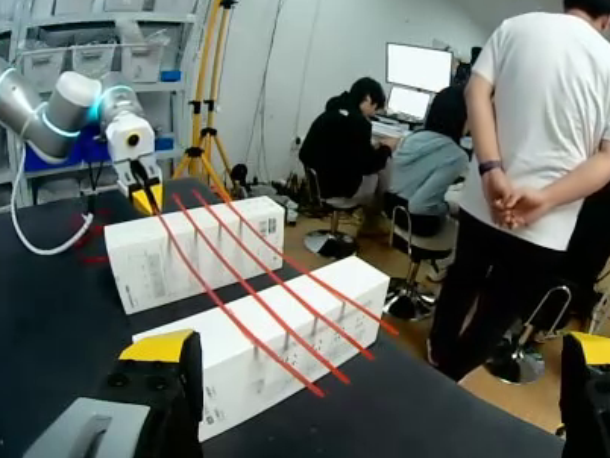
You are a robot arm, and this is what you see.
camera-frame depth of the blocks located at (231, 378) 0.25 m
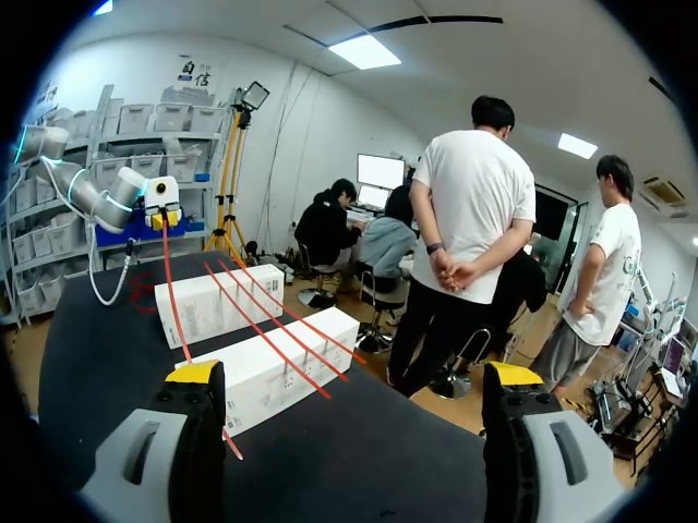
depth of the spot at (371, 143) 3.59 m
